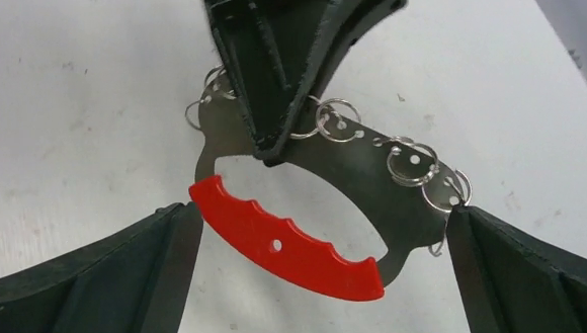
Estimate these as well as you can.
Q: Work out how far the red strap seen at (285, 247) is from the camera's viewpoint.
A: Approximately 8.9 inches
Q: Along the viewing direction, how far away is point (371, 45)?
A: Approximately 19.5 inches
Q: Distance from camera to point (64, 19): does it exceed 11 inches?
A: Yes
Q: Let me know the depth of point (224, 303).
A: Approximately 13.6 inches
